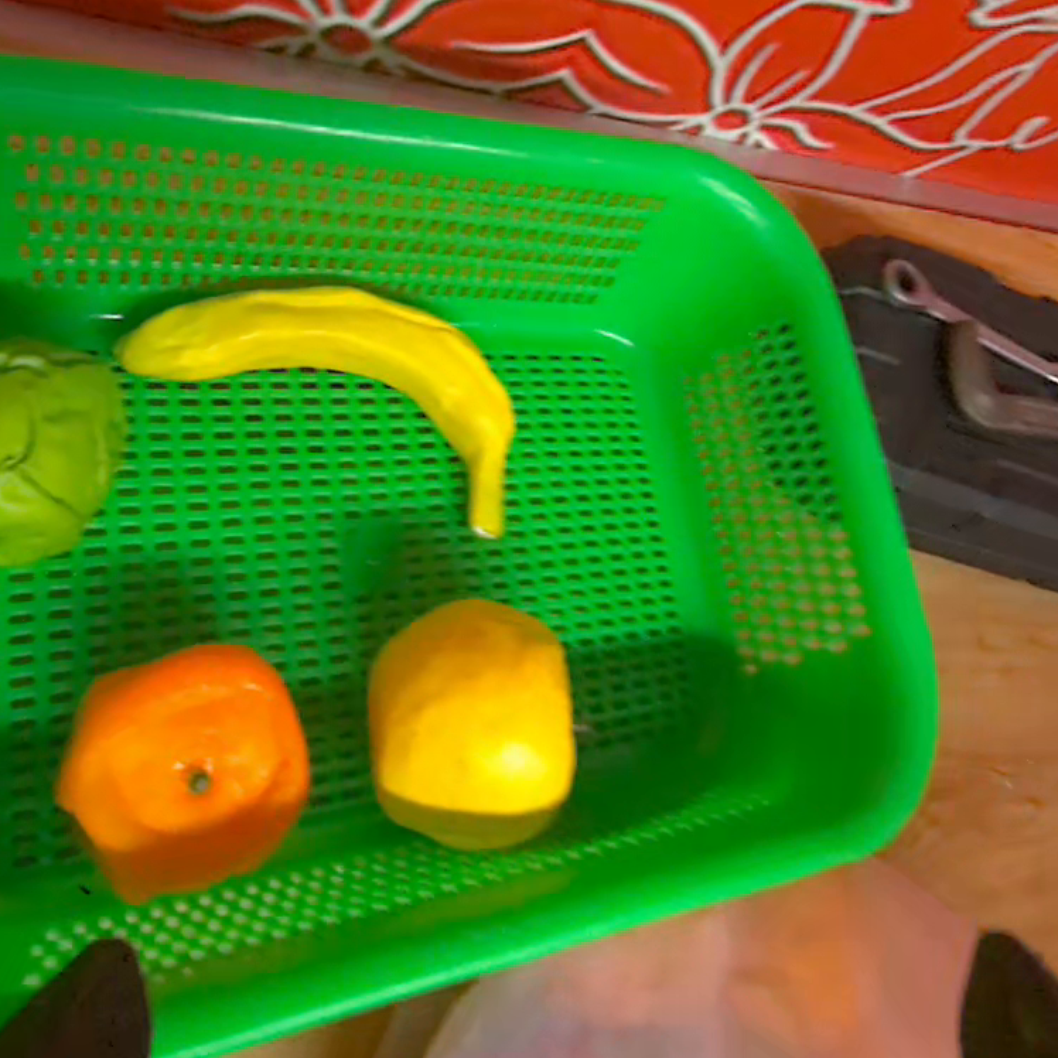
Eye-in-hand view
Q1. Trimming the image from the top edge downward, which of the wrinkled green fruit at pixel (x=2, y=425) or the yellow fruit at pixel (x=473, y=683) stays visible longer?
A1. The yellow fruit.

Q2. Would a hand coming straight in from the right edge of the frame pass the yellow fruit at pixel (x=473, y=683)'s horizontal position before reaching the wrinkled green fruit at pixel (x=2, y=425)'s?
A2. Yes.

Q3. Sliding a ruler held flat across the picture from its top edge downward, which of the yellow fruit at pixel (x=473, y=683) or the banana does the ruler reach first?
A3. The banana.

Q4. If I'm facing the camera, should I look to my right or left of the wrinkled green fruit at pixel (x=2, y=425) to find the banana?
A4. Left.

